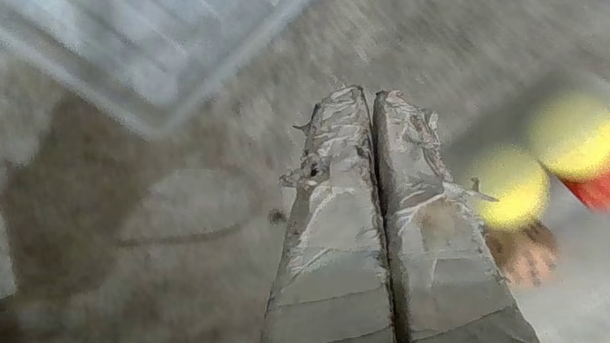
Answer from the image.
the point at column 106, row 118 depth from viewpoint (cm) ... 37.0
the point at column 163, row 76 depth from viewpoint (cm) ... 35.8
the point at column 420, row 68 depth from viewpoint (cm) ... 38.7
the point at column 93, row 229 depth from viewpoint (cm) ... 42.4
the point at column 573, row 286 depth from viewpoint (cm) ... 58.2
the point at column 66, row 318 depth from viewpoint (cm) ... 47.6
depth of the point at column 398, row 67 (cm) ... 38.3
